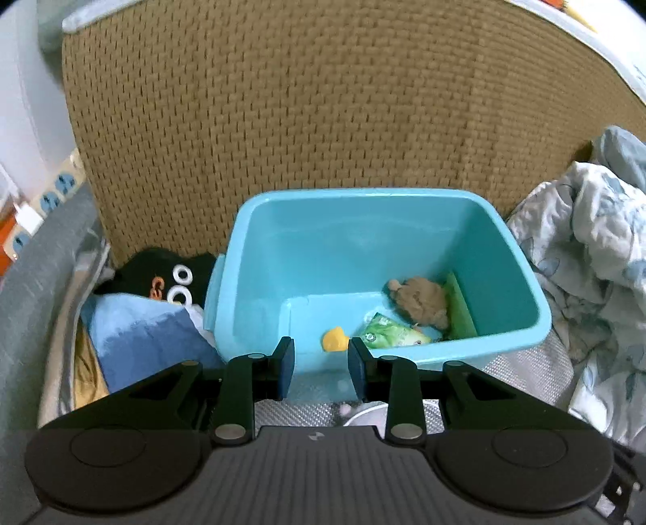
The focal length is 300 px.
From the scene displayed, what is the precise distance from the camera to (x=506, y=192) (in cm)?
38.4

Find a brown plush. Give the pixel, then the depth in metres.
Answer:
[422, 301], 0.344 metres

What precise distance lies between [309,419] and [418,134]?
14.13 inches

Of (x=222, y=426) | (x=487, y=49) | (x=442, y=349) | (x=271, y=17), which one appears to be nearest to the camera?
(x=222, y=426)

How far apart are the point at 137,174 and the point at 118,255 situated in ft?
0.442

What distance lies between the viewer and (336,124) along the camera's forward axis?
1.079 ft

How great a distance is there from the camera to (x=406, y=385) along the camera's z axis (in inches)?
3.18

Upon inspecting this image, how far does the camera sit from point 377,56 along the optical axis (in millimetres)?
276

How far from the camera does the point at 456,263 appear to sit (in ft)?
1.106

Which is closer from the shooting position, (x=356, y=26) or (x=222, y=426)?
(x=222, y=426)

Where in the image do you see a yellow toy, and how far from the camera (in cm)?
[335,339], 33.5 cm

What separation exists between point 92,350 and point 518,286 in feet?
1.364

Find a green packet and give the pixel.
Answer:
(390, 333)

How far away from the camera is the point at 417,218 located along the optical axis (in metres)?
0.307

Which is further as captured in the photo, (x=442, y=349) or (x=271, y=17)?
(x=271, y=17)

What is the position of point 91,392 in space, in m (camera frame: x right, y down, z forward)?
(-0.221, 0.118, 0.213)

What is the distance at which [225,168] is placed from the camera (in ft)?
1.144

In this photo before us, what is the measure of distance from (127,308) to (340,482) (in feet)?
1.076

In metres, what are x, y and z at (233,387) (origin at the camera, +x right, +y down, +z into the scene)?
(-0.025, 0.034, 0.080)

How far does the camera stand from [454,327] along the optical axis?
0.335m
